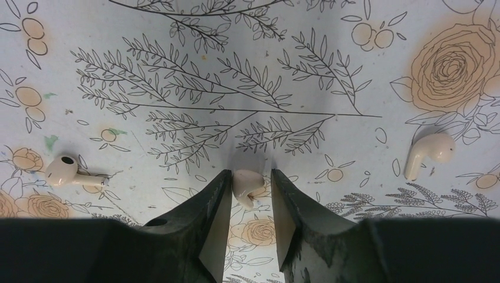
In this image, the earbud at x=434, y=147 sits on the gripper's right.
